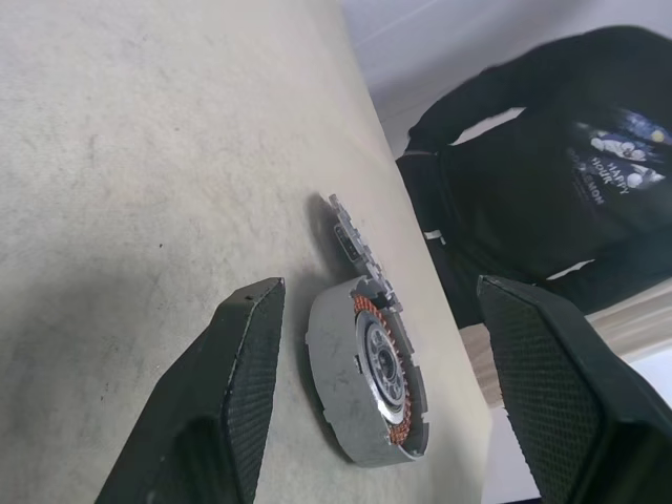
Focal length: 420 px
Q1. How far is the housing near (368, 389) from me, looking through this camera in centimetres?
A1. 17.0 cm

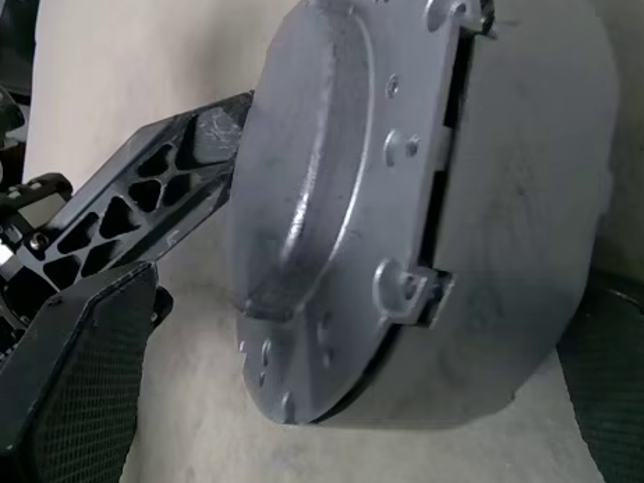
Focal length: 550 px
Q2. How far is the grey lid near (347, 162) from me, looking through this camera in centimetres?
A2. 7.9 cm

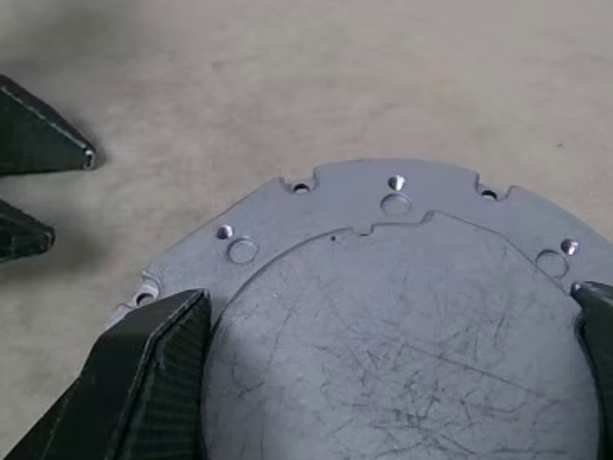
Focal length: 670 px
Q3. How far is the grey scratched lid near (396, 390) from me, looking through this camera in centimetres?
A3. 9.2 cm

